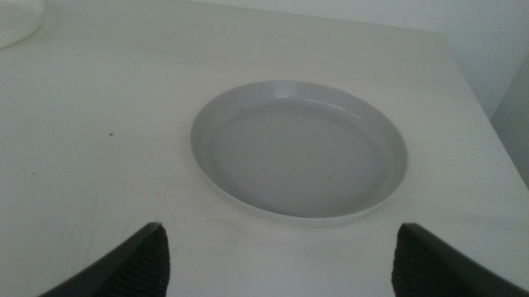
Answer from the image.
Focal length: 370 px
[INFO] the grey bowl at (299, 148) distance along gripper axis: 21 cm
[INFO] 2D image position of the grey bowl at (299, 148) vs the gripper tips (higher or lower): higher
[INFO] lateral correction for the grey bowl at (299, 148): right
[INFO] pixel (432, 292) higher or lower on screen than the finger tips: lower
